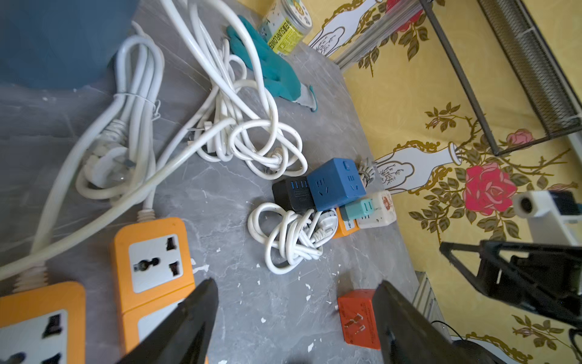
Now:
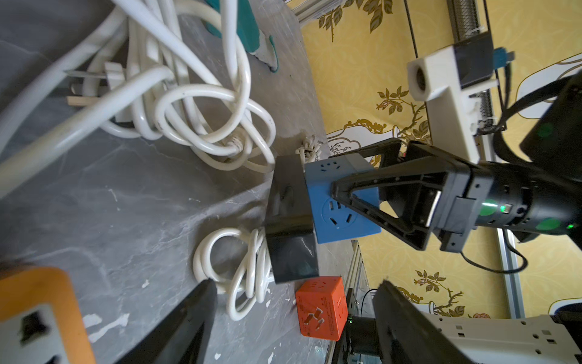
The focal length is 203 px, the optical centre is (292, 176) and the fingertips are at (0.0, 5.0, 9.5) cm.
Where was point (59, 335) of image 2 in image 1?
[179, 252]
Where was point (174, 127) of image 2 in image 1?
[239, 149]
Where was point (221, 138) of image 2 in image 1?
[266, 151]
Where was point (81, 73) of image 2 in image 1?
[194, 129]
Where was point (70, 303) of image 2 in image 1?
[184, 238]
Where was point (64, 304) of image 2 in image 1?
[182, 238]
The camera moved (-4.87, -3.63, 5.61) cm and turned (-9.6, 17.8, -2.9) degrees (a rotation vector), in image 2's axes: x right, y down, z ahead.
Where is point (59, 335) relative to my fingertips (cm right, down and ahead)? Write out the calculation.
Same point in image 1: (179, 252)
Lens distortion: small
Corrected for the turn = (179, 252) rotated by (9.6, -17.8, 2.9) degrees = (81, 221)
Parallax in y = 221 - 335 = -114 px
Pixels from centre = 221 - 176 = 45 px
Depth = (focal length × move down - pixels from centre × move ahead) / parallax = (203 × (-3.63) - 45 × 5.61) / (-114) = (-736.89 - 252.45) / (-114) = -989.34 / (-114) = 8.7 cm
Right of the camera ≈ -10.0 cm
Down from the camera ≈ 6.4 cm
From the fingertips = (right, down, depth) - fingertips = (-10.0, 6.4, 8.7) - (0.0, 5.0, 9.5) = (-10.0, 1.4, -0.8) cm
Between the fingers? no
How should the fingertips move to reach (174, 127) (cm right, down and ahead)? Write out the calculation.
Same point in image 1: (239, 149)
Lens distortion: small
Corrected for the turn = (239, 149) rotated by (9.6, -17.8, 2.9) degrees = (161, 101)
Parallax in y = 101 - 127 = -26 px
Pixels from centre = 101 - 176 = -75 px
Depth = (focal length × move down - pixels from centre × move ahead) / parallax = (203 × (-3.63) - (-75) × 5.61) / (-26) = (-736.89 - (-420.75)) / (-26) = -316.14 / (-26) = 12.2 cm
Right of the camera = (x - centre x) × depth / focal length = (174 - 292) × 12.2 / 203 = -7.1 cm
Down from the camera = (y - centre y) × depth / focal length = (127 - 176) × 12.2 / 203 = -2.9 cm
From the fingertips = (right, down, depth) - fingertips = (-7.1, -2.9, 12.2) - (0.0, 5.0, 9.5) = (-7.1, -7.9, 2.7) cm
Between the fingers? no
